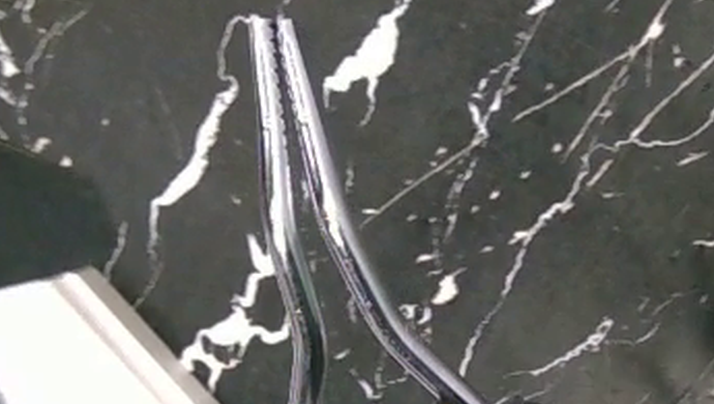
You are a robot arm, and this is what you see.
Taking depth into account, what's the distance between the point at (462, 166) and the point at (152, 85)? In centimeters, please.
10.9
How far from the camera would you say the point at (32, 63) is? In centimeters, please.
32.8
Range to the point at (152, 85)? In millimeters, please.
303
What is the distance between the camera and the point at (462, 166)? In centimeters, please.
24.8
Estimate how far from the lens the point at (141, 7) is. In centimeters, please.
30.3
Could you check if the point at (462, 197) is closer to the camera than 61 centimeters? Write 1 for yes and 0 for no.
1
